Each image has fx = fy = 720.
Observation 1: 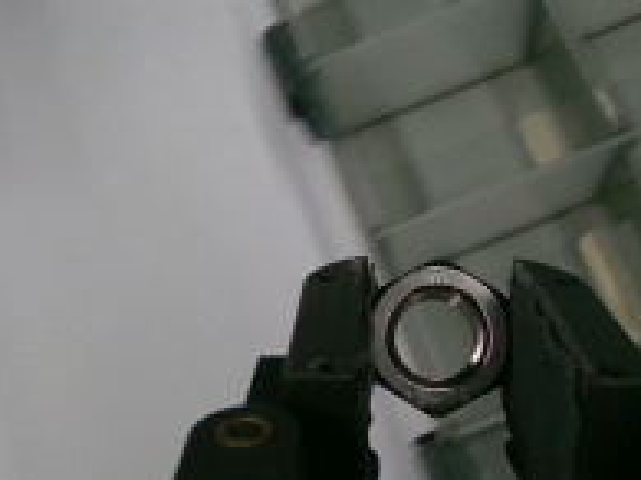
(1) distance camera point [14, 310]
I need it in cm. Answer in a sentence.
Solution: Point [14, 310] sits 22.8 centimeters from the camera.
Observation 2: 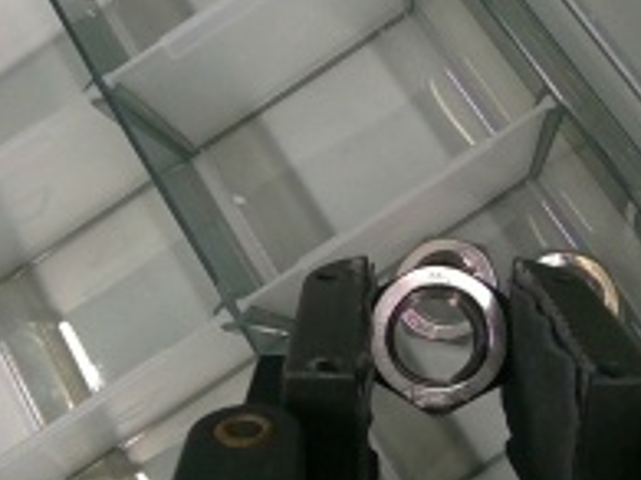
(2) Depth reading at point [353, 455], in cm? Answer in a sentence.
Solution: Point [353, 455] lies at roughly 7.3 centimeters from the camera.
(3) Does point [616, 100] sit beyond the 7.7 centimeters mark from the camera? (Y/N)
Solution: Y
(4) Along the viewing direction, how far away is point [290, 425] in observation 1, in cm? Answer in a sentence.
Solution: Along the camera's viewing axis, point [290, 425] in observation 1 is 6.9 centimeters out.
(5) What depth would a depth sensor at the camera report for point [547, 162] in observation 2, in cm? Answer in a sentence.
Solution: The camera sees point [547, 162] in observation 2 at a depth of 15.1 centimeters.
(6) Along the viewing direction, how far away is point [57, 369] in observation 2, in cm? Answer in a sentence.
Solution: The z-distance from the camera to point [57, 369] in observation 2 is 16.7 centimeters.
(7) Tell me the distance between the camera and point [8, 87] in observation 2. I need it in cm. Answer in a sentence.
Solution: Point [8, 87] in observation 2 appears at a camera distance of 18.2 centimeters.
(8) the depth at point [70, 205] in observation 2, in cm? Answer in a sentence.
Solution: The depth of point [70, 205] in observation 2 is 15.9 centimeters.
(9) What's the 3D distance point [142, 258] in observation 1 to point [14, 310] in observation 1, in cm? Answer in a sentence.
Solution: The distance separating point [142, 258] in observation 1 and point [14, 310] in observation 1 is roughly 4.4 centimeters.
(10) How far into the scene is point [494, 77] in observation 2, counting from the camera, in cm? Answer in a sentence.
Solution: From where the picture was taken, point [494, 77] in observation 2 is about 15.7 centimeters away.
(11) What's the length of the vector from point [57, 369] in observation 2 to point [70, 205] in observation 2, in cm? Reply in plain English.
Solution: Straight-line distance, point [57, 369] in observation 2 to point [70, 205] in observation 2: 3.8 centimeters.
